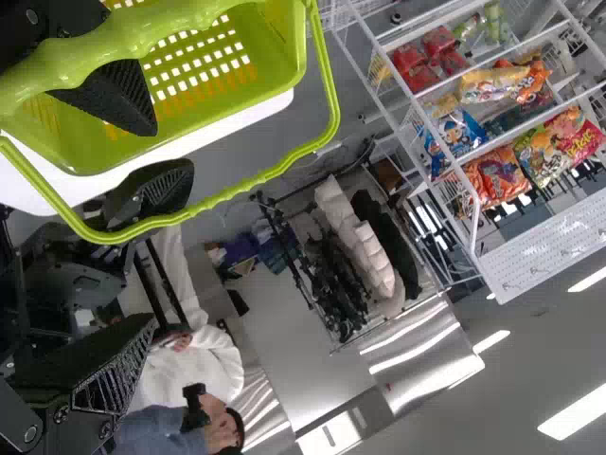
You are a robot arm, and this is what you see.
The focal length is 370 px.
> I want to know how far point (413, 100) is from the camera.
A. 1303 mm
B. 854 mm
A. 1303 mm
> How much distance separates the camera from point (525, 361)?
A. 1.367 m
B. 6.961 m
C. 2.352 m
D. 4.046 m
D. 4.046 m
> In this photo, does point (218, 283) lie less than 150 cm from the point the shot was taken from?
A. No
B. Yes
A. No
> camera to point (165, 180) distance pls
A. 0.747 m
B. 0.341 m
B. 0.341 m
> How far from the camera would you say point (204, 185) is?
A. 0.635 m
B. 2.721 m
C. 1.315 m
B. 2.721 m
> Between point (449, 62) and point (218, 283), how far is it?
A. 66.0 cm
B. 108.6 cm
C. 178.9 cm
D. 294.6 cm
D. 294.6 cm
